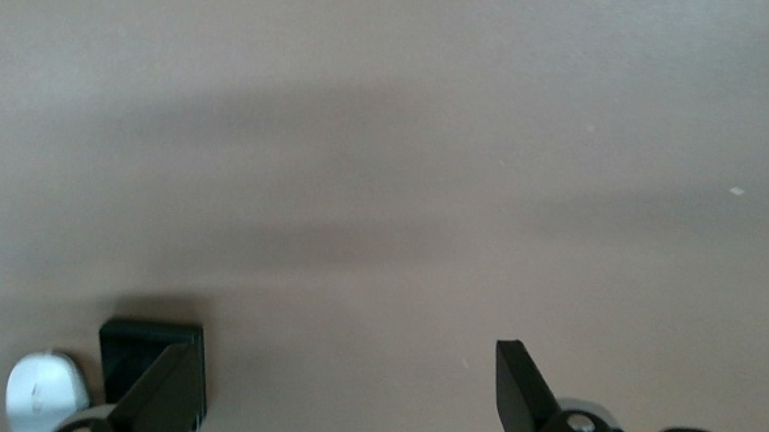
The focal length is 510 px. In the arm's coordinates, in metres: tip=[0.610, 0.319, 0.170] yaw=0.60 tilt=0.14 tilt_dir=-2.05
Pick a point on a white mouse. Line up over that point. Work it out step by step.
White mouse: at (46, 388)
Spot straight below the gripper: (394, 210)
Offset right in the image ≈ -0.252 m
Offset up in the image ≈ -0.131 m
Image right, in the arm's axes = (cos(yaw), sin(yaw)) = (cos(0.60), sin(0.60)) = (0.825, 0.565)
Image up, in the arm's axes = (-sin(yaw), cos(yaw)) = (-0.565, 0.825)
Move = offset right × image right + offset up × image up = -0.252 × (0.825, 0.565) + (-0.131) × (-0.565, 0.825) = (-0.134, -0.250) m
Target = tip + move = (0.610, 0.319) + (-0.134, -0.250) = (0.476, 0.069) m
Distance to move = √((-0.134)² + (-0.250)²) = 0.284 m
Lined up before moving (within 0.02 m)? 0.284 ≥ 0.02, so no
